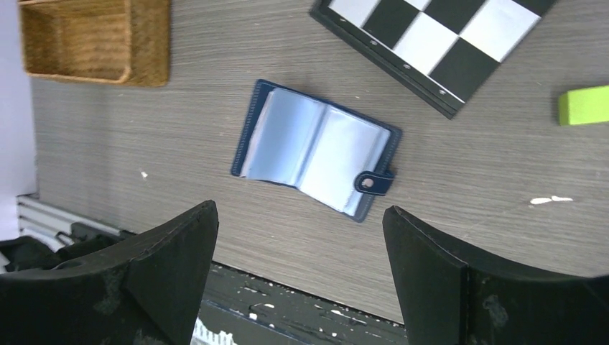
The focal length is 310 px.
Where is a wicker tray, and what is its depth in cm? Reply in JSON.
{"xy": [95, 41], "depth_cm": 48.0}
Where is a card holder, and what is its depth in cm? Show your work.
Location: (316, 149)
Edges: (244, 124), (392, 179)
Size in pixels = sqrt((392 - 244)^2 + (179 - 124)^2) = 158 px
Physical size: about 15.3 cm
Depth = focal length * physical size / size in pixels = 310 * 15.3 / 158 = 30.0 cm
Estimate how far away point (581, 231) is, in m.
0.246
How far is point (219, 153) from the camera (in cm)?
40.1
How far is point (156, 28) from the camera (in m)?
0.390
